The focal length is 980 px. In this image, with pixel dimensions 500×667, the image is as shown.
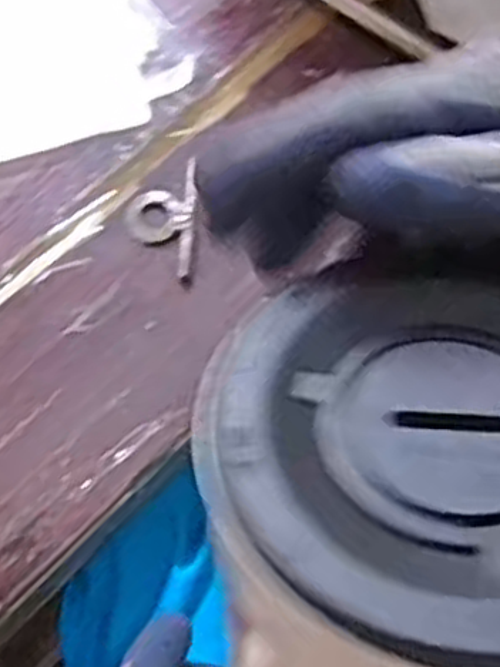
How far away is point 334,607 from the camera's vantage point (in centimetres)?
24.4

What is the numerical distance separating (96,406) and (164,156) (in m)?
0.15

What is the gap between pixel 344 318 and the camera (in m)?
0.30

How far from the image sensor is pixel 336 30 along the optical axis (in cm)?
57.0

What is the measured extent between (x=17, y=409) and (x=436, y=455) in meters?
0.27

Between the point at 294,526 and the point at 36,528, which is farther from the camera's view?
the point at 36,528

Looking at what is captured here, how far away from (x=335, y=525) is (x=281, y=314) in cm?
7.4

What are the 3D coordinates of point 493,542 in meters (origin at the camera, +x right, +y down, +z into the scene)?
(0.060, 0.052, 0.259)

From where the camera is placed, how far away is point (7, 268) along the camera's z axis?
0.52 metres

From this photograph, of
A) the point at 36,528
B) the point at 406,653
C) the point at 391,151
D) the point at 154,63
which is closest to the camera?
the point at 406,653

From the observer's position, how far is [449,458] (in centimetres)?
27.3

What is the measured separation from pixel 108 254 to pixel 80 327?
0.04m

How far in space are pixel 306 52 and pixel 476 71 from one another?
0.975ft

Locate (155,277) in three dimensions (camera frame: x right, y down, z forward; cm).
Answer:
(-5.0, -3.0, 51.4)

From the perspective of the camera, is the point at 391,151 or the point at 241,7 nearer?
the point at 391,151

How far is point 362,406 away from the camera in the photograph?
0.28 meters

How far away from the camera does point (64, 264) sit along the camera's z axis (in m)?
0.52

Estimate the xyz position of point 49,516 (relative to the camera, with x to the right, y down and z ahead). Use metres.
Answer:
(-0.097, 0.088, 0.468)

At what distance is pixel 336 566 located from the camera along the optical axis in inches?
9.87

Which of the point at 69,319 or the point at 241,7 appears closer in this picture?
the point at 69,319

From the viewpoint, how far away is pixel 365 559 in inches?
9.99

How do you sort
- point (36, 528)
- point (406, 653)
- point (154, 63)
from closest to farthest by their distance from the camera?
point (406, 653), point (36, 528), point (154, 63)
